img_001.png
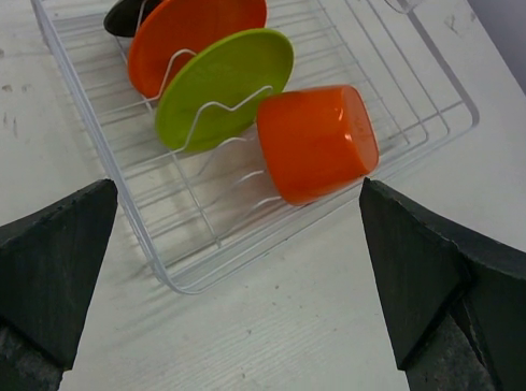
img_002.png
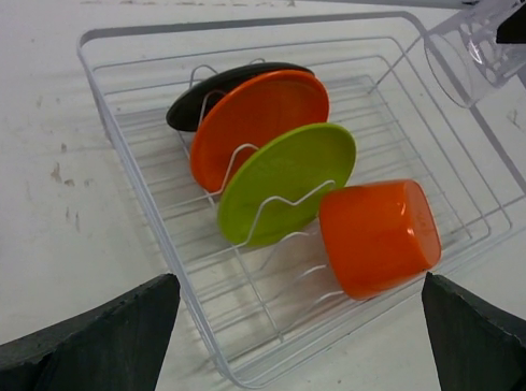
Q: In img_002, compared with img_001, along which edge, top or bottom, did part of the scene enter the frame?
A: Top
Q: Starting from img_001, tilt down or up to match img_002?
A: Up
